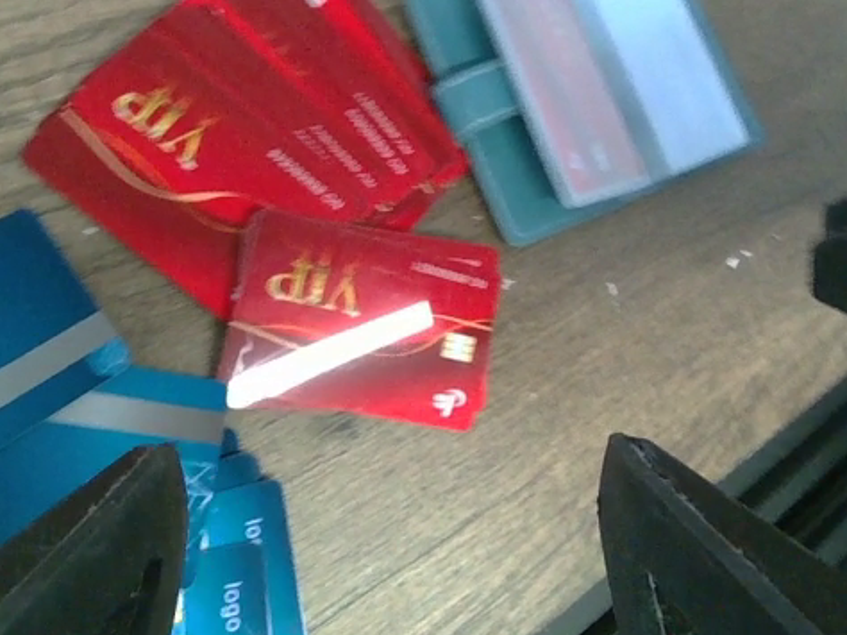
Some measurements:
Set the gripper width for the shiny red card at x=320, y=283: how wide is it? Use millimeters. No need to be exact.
57
